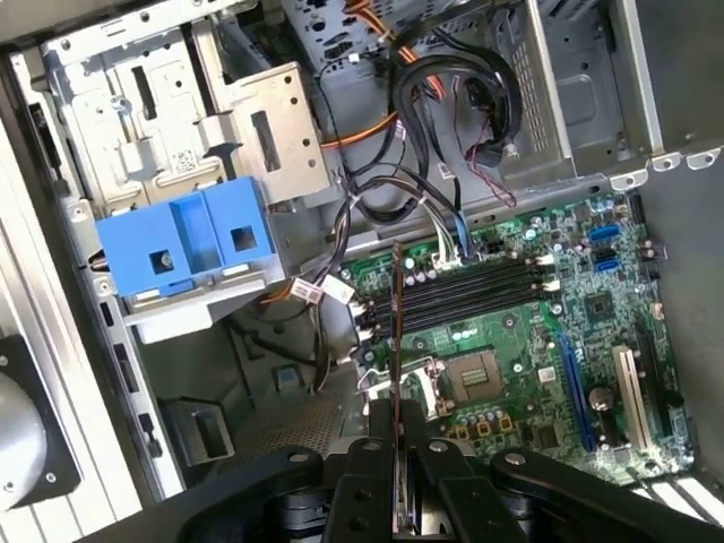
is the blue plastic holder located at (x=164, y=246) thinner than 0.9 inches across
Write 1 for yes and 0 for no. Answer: 0
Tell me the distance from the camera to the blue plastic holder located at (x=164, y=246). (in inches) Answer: About 8.4 inches.
